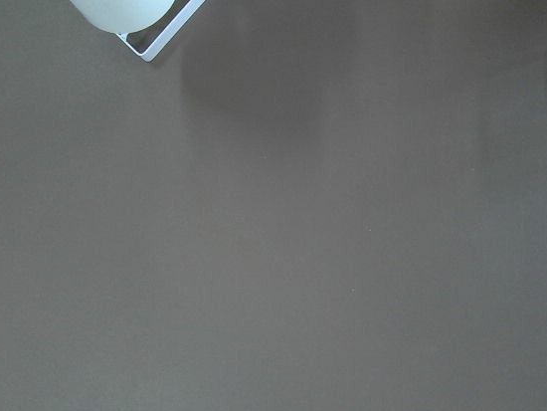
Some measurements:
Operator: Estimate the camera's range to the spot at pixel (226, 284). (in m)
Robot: It's 0.365 m away.
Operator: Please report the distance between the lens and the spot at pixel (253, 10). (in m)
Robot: Somewhere near 0.370 m.
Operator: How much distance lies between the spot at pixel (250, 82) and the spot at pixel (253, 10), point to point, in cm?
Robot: My estimate is 5.8 cm.
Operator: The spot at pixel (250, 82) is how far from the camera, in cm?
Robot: The spot at pixel (250, 82) sits about 36.8 cm away.
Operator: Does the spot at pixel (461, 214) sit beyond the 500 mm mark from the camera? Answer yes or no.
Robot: no
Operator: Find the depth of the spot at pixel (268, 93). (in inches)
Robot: Looks like 14.4 in.
